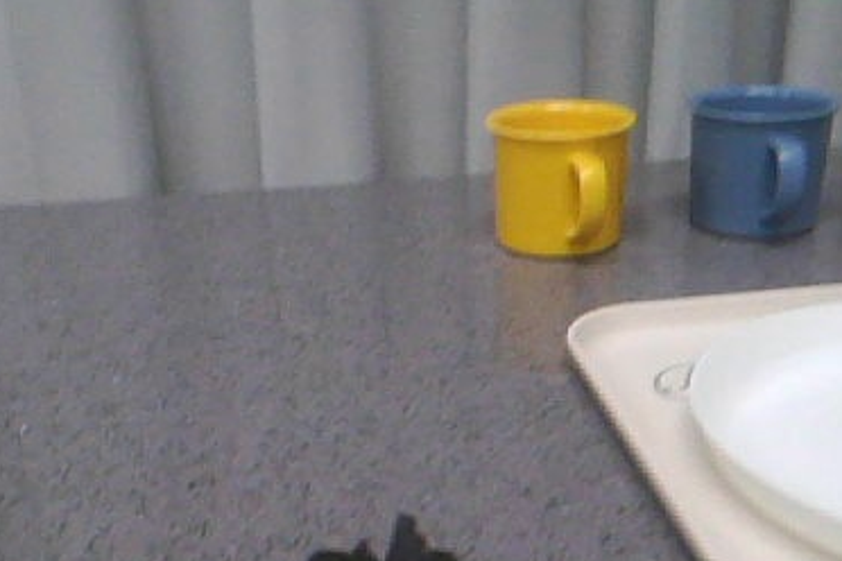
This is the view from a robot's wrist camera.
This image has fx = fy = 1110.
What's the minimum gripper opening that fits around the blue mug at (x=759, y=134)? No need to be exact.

The blue mug at (x=759, y=134): about 7 cm.

